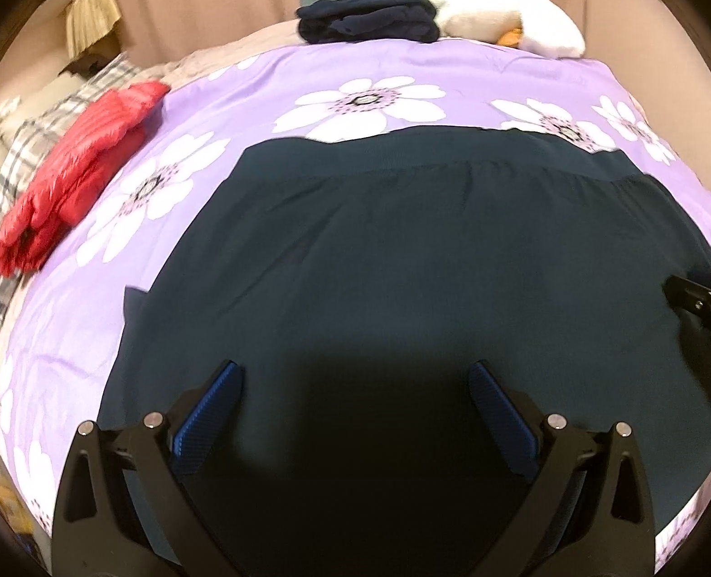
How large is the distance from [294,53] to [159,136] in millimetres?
324

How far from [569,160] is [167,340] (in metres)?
0.315

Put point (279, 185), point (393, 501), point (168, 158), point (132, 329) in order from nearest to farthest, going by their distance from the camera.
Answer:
1. point (393, 501)
2. point (132, 329)
3. point (279, 185)
4. point (168, 158)

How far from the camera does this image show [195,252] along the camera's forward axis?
155 mm

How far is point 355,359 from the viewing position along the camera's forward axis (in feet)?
0.359

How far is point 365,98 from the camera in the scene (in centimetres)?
32.8

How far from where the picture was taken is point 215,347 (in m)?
0.120

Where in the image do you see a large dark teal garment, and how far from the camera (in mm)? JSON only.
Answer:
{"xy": [398, 249], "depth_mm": 138}

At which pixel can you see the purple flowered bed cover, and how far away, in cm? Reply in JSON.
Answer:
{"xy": [216, 109], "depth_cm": 39.3}

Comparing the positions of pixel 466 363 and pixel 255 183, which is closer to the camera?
pixel 466 363

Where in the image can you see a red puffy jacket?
(76,176)

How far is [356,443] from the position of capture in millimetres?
91

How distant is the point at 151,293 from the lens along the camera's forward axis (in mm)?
141

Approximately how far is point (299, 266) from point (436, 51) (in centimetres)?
55.4

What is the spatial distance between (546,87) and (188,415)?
68.6 cm

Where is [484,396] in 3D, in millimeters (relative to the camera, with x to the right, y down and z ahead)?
(46, 39, 87)

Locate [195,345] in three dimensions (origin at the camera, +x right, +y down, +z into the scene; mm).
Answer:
(-80, 29, 121)

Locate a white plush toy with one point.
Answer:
(534, 28)

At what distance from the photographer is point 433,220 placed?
5.68 inches

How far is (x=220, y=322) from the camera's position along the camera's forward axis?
5.02 inches

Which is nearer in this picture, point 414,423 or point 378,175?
point 414,423
